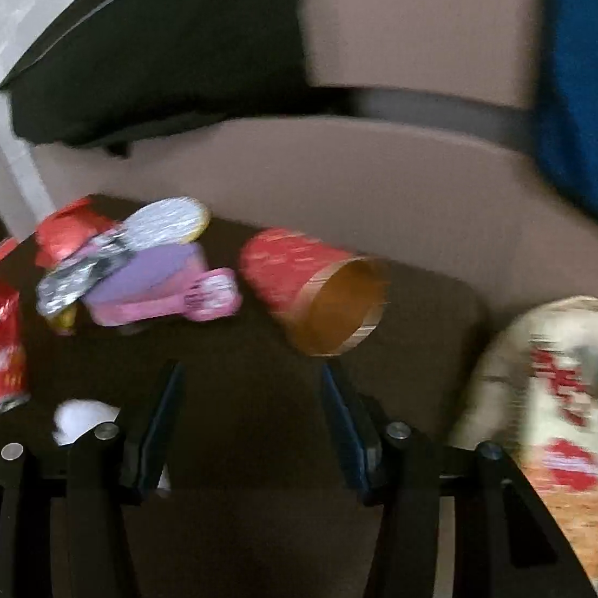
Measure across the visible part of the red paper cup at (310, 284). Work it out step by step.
True span ≈ 6.0 cm
Endpoints: (291, 340), (325, 244)
Apparent span = √((325 - 291)² + (340 - 244)²) = 102 px
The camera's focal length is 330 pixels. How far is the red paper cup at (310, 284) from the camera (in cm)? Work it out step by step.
Depth = focal length × true span / apparent span = 330 × 6.0 / 102 = 19.4 cm
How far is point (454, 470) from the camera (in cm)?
6.1
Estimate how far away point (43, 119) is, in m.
0.419
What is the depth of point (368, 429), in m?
0.077
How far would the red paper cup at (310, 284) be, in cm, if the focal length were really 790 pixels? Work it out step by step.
Depth = focal length × true span / apparent span = 790 × 6.0 / 102 = 46.5 cm
